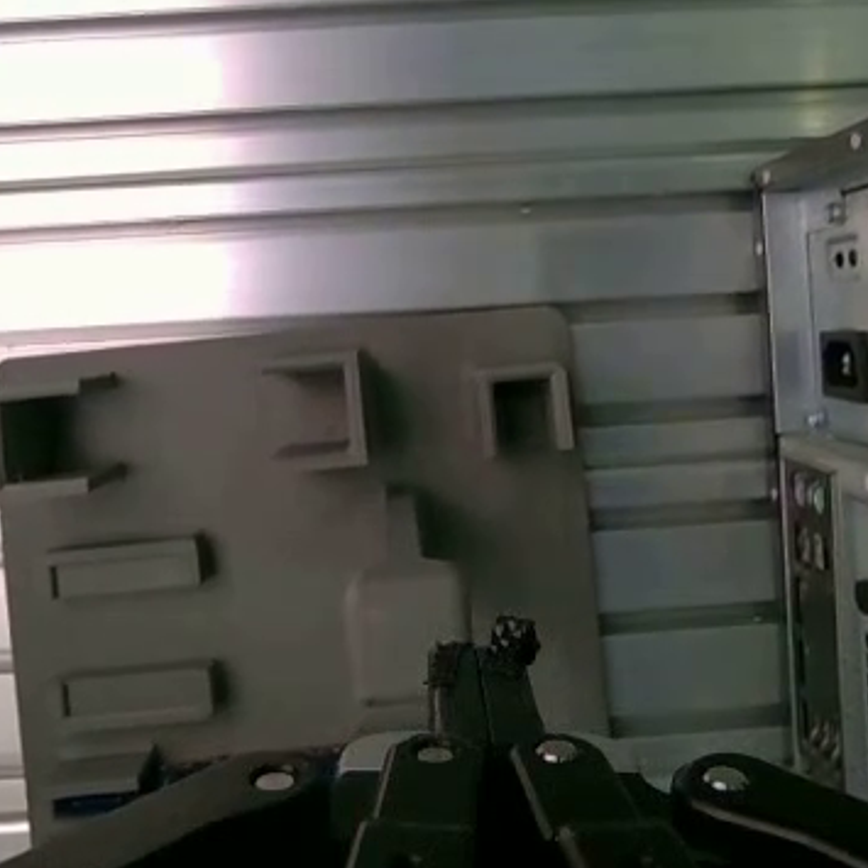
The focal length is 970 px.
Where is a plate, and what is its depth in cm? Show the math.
Location: (284, 541)
Opposite edges: (9, 603), (589, 531)
Size in the image = √((589 - 9)² + (603 - 531)²) = 584 px
Physical size ≈ 21.7 cm
Distance = focal length × physical size / size in the image = 970 × 21.7 / 584 = 36.0 cm
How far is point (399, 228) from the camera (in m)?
0.370
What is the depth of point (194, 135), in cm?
37.0
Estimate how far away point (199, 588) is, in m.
0.357
